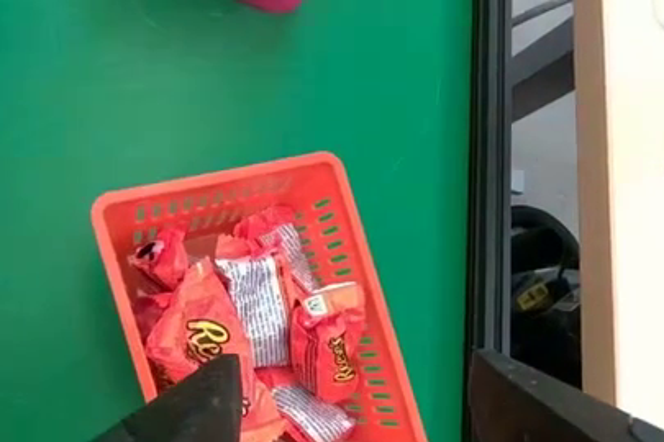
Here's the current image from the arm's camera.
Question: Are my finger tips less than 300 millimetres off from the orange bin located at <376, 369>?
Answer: Yes.

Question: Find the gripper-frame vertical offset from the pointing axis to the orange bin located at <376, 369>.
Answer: Down by 69 millimetres.

